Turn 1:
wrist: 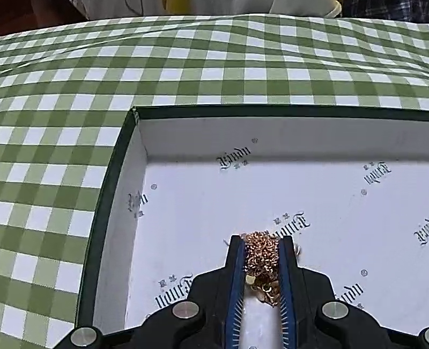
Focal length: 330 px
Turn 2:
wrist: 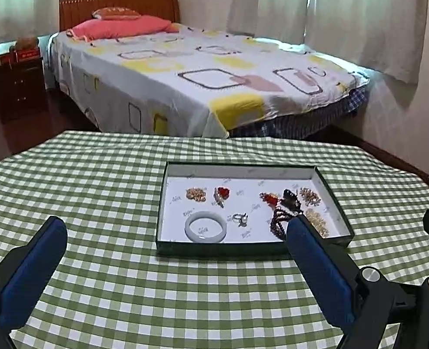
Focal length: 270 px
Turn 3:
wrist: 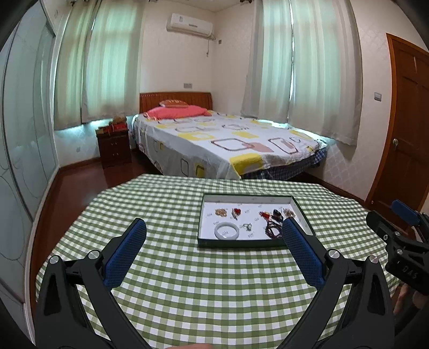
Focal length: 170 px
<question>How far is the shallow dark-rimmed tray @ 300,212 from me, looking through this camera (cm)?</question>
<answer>About 48.2 cm.</answer>
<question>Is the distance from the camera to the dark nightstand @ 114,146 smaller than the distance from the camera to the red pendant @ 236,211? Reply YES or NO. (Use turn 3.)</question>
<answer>NO.</answer>
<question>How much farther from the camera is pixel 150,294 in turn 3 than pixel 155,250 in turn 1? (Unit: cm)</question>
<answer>11.0 cm.</answer>
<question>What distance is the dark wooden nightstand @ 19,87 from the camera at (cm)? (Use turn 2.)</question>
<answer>About 159.1 cm.</answer>
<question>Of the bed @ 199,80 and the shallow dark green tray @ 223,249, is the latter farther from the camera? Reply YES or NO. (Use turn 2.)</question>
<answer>NO.</answer>
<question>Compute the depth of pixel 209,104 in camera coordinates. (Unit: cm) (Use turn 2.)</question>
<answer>About 71.7 cm.</answer>
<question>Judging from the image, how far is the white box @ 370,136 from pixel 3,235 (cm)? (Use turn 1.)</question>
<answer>About 20.2 cm.</answer>
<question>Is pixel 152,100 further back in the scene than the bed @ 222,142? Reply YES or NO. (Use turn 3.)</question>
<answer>YES.</answer>
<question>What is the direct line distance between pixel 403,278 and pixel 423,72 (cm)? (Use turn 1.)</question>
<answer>About 18.8 cm.</answer>
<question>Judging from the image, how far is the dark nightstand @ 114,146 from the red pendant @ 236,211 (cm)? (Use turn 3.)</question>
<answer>About 198.0 cm.</answer>
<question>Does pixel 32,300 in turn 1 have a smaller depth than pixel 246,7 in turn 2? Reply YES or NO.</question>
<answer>YES.</answer>
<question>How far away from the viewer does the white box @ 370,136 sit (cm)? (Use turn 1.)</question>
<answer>About 15.4 cm.</answer>
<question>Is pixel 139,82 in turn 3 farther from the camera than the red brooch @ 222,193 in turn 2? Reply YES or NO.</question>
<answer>YES.</answer>
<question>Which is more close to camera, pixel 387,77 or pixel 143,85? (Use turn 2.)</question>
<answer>Pixel 143,85.</answer>
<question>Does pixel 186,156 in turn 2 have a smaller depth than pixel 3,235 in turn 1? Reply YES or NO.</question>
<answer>NO.</answer>
